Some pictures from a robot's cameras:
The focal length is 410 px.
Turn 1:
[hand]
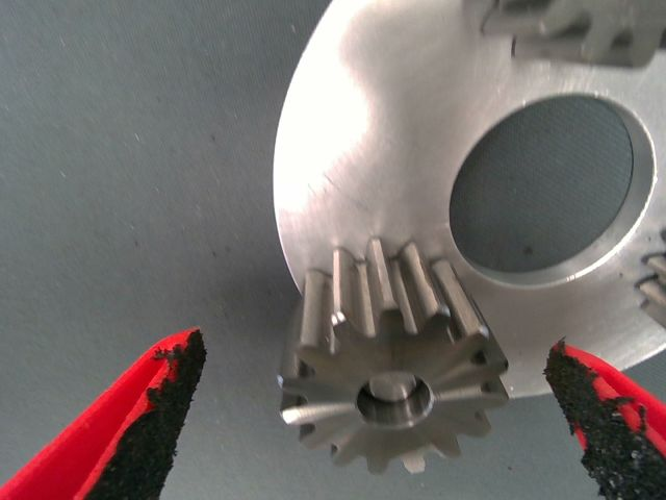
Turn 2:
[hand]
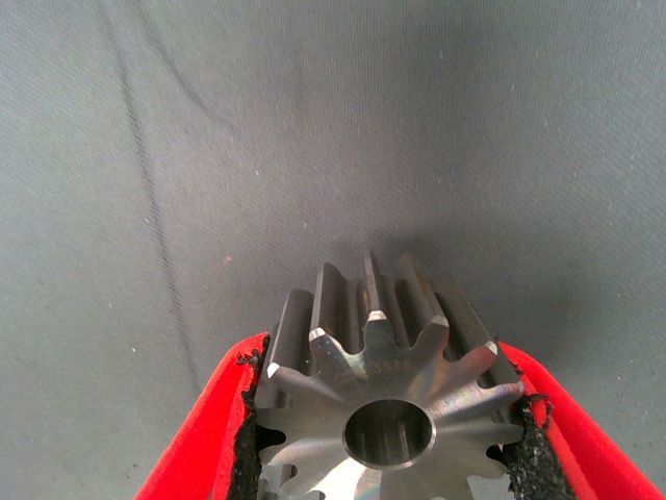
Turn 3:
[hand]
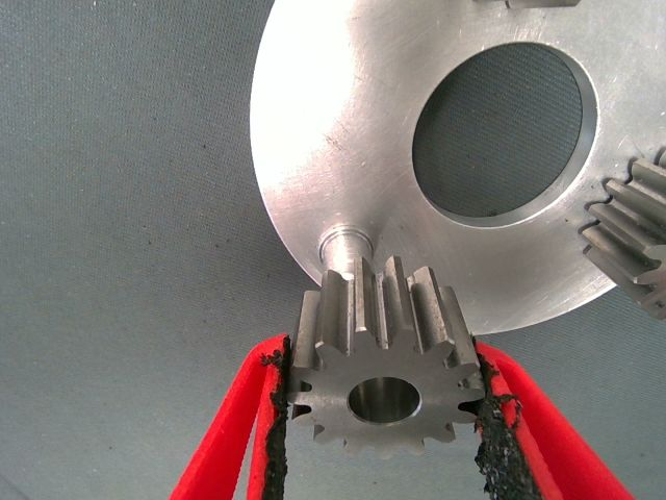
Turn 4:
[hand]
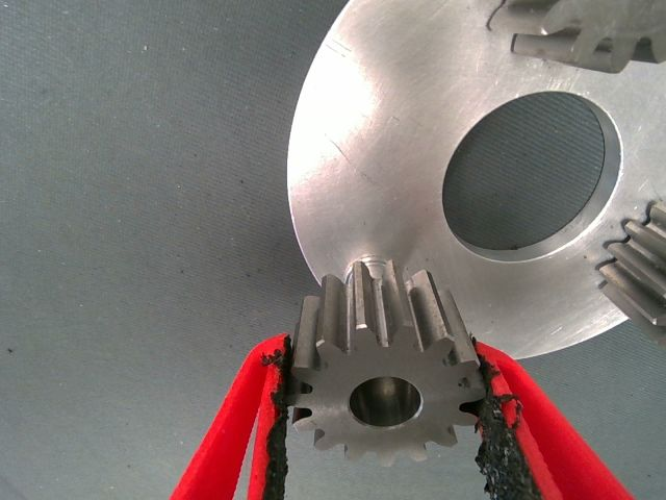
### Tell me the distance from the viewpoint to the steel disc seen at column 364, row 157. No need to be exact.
approximately 11 cm

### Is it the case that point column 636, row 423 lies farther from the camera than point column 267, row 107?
yes

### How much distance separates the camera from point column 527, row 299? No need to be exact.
approximately 14 cm

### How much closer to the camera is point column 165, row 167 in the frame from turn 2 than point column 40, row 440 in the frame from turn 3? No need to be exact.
8 cm

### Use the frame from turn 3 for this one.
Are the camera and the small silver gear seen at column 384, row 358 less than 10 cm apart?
yes

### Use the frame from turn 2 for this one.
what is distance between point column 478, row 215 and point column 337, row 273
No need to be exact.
approximately 4 cm

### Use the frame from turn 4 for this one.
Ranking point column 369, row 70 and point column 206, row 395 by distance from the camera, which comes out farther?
point column 206, row 395

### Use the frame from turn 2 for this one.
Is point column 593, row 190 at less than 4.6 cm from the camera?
no

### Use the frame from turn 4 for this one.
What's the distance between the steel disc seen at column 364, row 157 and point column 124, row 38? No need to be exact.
approximately 7 cm

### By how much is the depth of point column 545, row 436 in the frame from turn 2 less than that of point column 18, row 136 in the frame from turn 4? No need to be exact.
5 cm

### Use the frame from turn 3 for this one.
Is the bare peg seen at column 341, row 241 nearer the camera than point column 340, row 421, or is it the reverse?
point column 340, row 421

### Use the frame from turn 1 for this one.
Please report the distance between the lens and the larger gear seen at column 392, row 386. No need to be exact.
approximately 9 cm

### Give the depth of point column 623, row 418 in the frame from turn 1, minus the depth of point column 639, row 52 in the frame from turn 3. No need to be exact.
-3 cm

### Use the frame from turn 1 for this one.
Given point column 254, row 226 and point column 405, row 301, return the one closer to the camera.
point column 405, row 301

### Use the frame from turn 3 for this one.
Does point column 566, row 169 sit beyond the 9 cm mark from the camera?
yes

